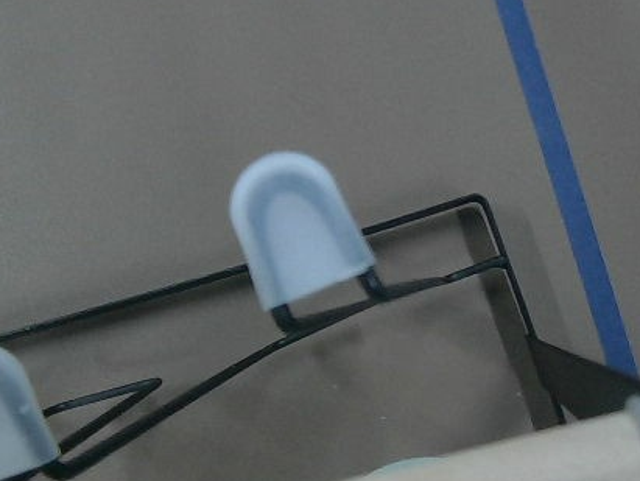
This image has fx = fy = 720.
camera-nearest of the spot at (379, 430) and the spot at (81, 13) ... The spot at (379, 430).
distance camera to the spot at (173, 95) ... 30.7 centimeters.
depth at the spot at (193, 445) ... 28.7 centimeters.
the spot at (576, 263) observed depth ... 27.1 centimeters.
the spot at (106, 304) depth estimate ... 30.1 centimeters.
